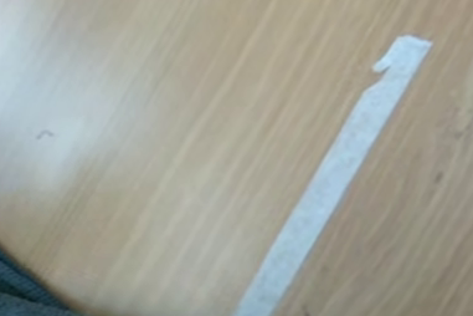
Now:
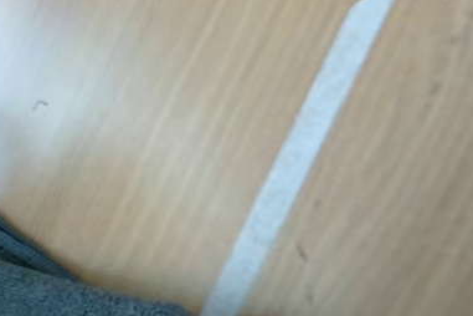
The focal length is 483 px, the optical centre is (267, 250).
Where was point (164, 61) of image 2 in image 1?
[179, 111]
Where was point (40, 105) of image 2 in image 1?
[45, 135]
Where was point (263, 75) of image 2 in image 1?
[278, 140]
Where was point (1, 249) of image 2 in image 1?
out of view
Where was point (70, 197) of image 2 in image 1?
[73, 232]
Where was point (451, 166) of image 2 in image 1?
[449, 250]
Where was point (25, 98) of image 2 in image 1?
[29, 126]
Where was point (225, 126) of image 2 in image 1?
[237, 184]
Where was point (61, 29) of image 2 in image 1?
[72, 62]
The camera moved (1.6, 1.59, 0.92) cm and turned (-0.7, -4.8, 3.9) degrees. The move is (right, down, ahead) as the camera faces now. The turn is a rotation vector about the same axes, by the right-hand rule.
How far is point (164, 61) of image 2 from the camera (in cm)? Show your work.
Match in image 1: (179, 111)
Lens distortion: small
Without the rotation = (179, 111) rotated by (0.7, 4.8, -3.9) degrees = (211, 111)
Parallax in y = 111 - 61 = 50 px
Pixels from centre = 111 - 250 = -139 px
Depth = (focal length × move down - pixels from centre × move ahead) / parallax = (483 × 1.59 - (-139) × 0.92) / 50 = (767.97 - (-127.88)) / 50 = 895.85 / 50 = 17.9 cm
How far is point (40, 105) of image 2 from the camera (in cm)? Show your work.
Match in image 1: (45, 135)
Lens distortion: small
Without the rotation = (45, 135) rotated by (0.7, 4.8, -3.9) degrees = (85, 146)
Parallax in x = 85 - 40 = 45 px
Pixels from centre = 85 - 267 = -182 px
Depth = (focal length × move right - pixels from centre × move ahead) / parallax = (483 × 1.6 - (-182) × 0.92) / 45 = (772.8 - (-167.44)) / 45 = 940.24 / 45 = 20.9 cm
